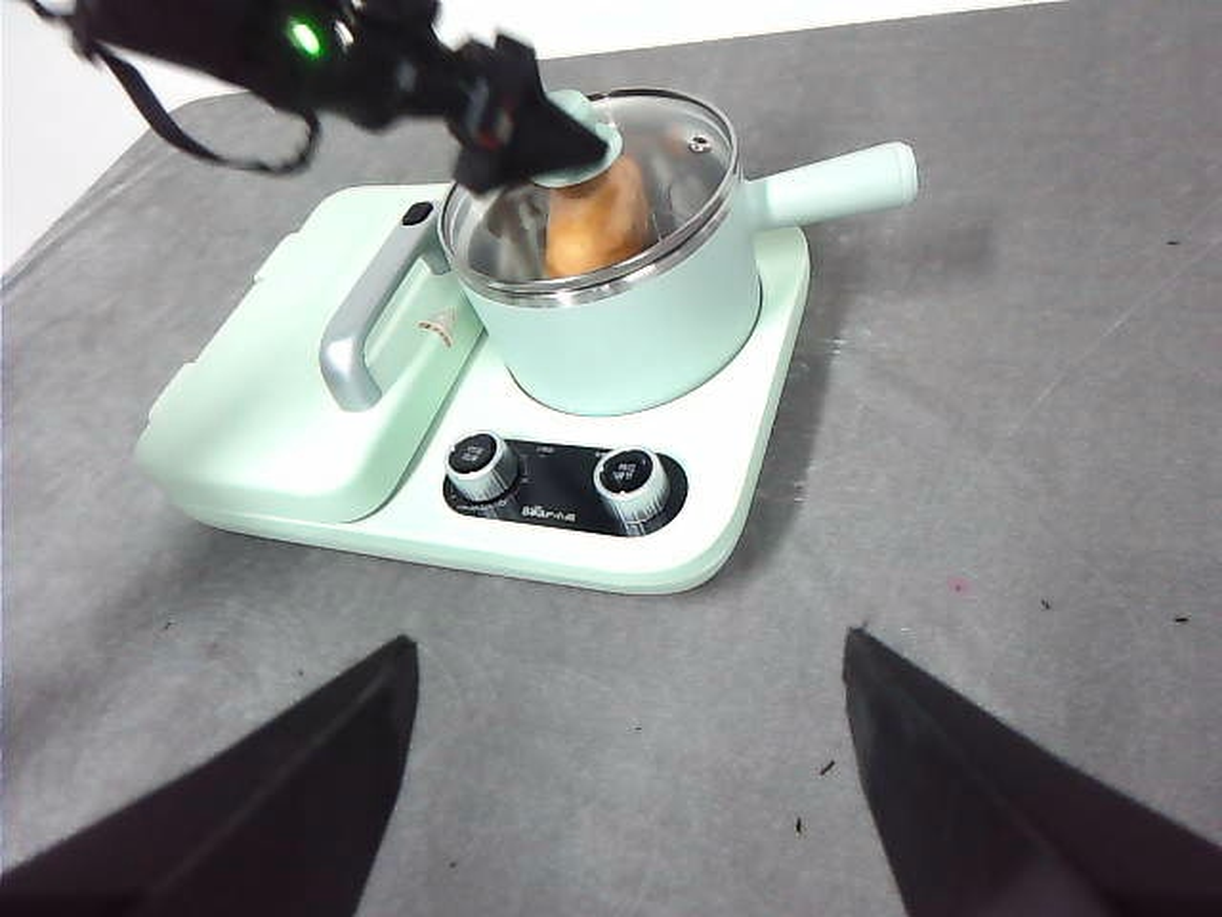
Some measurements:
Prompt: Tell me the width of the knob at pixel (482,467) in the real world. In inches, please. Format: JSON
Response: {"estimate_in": 1.3}

